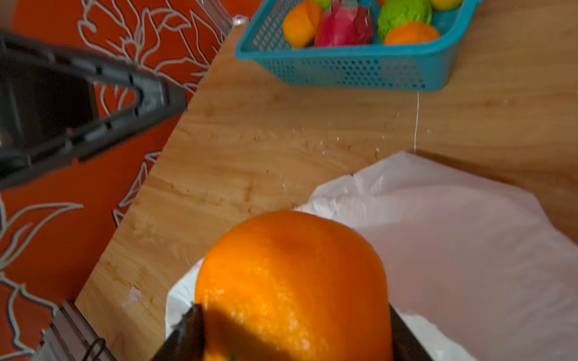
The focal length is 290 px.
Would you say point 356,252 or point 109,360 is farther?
point 109,360

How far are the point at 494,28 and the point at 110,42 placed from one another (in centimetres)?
70.3

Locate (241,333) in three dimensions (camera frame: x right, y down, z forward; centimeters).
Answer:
(-1.2, 3.6, 7.7)

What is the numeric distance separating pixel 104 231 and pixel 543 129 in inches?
30.48

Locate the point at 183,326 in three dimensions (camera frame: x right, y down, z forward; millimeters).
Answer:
(-29, 38, 84)

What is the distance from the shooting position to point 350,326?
7.3 centimetres

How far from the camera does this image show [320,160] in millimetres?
415

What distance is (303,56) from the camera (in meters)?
0.368

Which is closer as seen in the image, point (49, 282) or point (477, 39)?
point (477, 39)

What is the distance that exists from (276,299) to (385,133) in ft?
1.121

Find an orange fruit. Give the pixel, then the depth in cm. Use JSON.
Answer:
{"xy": [294, 282], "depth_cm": 7.5}

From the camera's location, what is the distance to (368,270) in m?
0.083

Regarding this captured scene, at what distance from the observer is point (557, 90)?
28.9 centimetres

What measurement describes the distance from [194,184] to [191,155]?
0.252 ft

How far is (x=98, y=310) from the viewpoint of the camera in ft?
1.763

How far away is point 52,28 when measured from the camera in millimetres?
522

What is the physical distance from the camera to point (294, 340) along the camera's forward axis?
71mm

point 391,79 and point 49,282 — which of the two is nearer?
point 391,79
